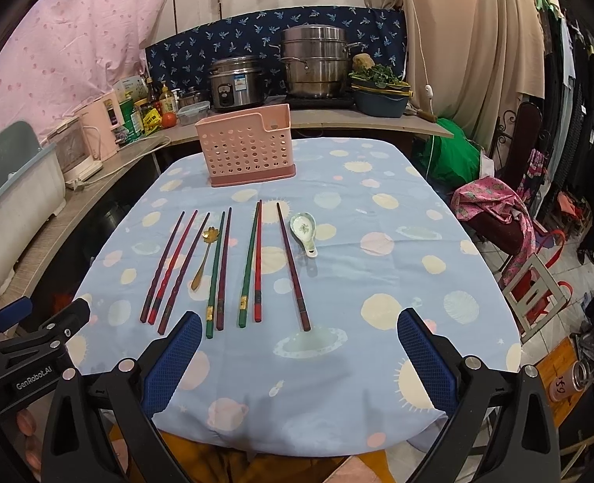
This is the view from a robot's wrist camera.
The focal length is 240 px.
Judging by eye, the spot at pixel (484, 251) is one thousand two hundred fourteen millimetres from the camera.
From the lens, the spot at pixel (183, 281) is about three hundred four millimetres away.
Judging by eye, the spot at pixel (173, 297) is two hundred eighty-three millimetres from the camera.
Measured point to point, the spot at pixel (201, 153) and the spot at pixel (279, 63) are seven hundred seventy-two millimetres apart.
The camera depth at the spot at pixel (171, 268) is three hundred twenty-one millimetres.
In this image, the depth of the spot at pixel (279, 63) is roughly one thousand twenty-four millimetres.
